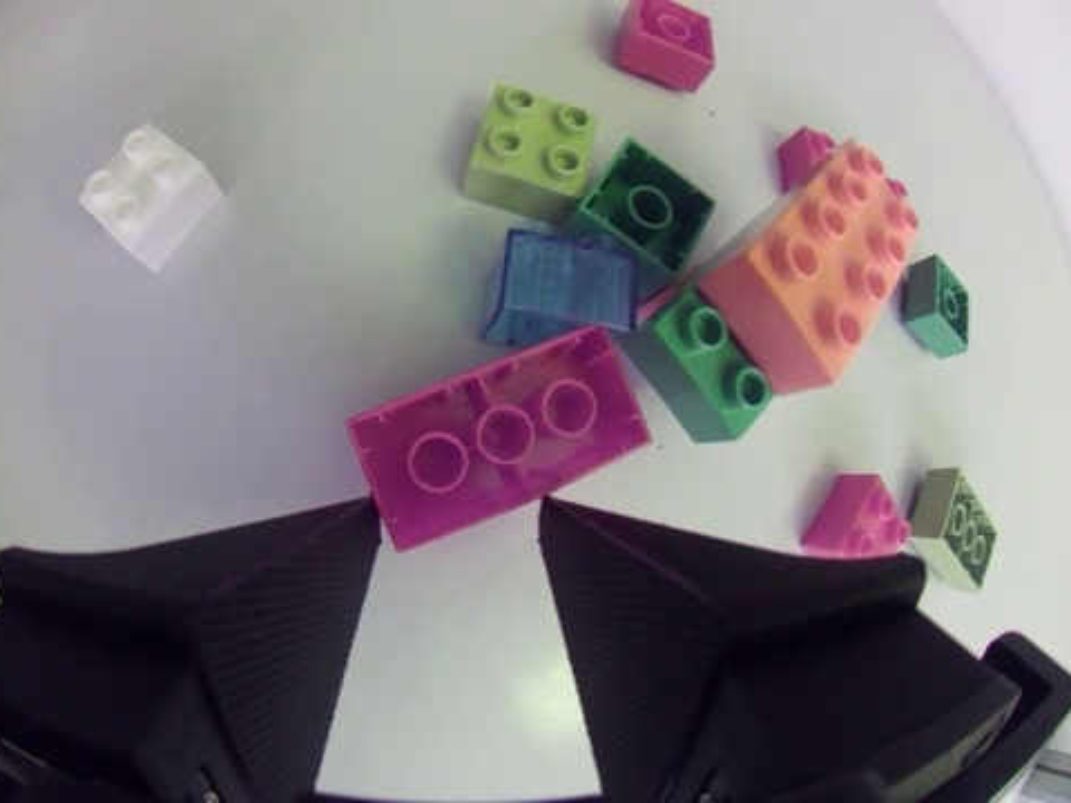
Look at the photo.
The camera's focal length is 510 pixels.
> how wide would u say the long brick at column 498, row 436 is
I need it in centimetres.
3.0 centimeters
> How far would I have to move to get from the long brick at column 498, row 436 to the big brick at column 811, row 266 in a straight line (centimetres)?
7.2 centimeters
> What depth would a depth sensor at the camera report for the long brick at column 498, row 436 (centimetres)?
10.6 centimeters
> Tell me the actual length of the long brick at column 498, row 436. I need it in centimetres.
6.0 centimeters
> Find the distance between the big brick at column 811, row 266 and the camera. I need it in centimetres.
7.8 centimeters
